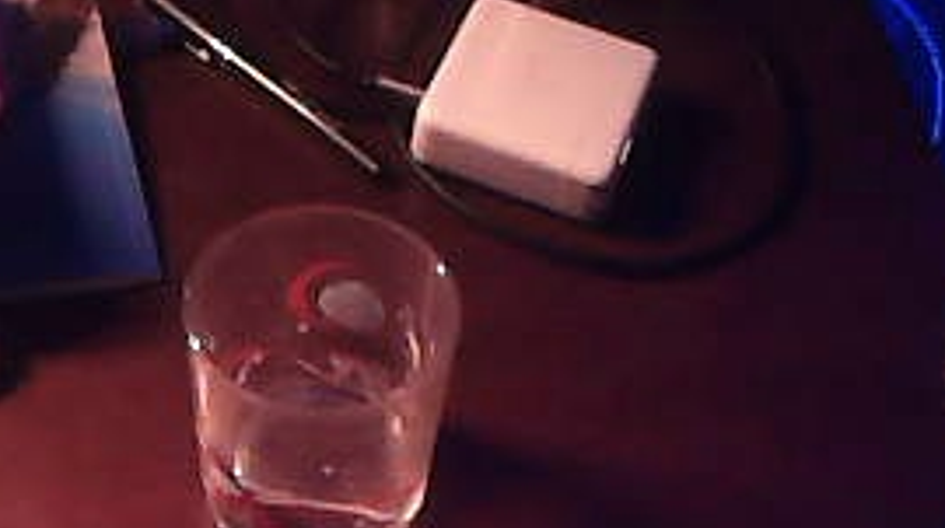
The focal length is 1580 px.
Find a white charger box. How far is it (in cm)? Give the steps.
Pixel: (533, 99)
Edge pixels: (438, 72), (630, 139)
Apparent size = √((630 − 438)² + (139 − 72)²) = 203 px
Real size ≈ 7.7 cm
Depth = focal length × real size / apparent size = 1580 × 7.7 / 203 = 59.9 cm
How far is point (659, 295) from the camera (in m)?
0.59
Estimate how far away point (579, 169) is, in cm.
58.4
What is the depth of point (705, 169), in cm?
62.9
